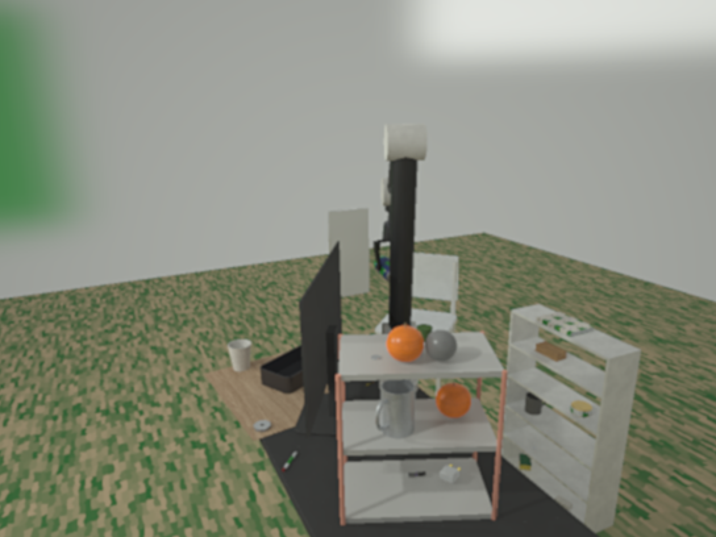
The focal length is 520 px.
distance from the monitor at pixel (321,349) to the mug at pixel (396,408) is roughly 0.36 metres
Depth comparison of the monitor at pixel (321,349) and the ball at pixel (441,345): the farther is the monitor.
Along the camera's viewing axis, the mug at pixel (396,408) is 1.11 metres out.
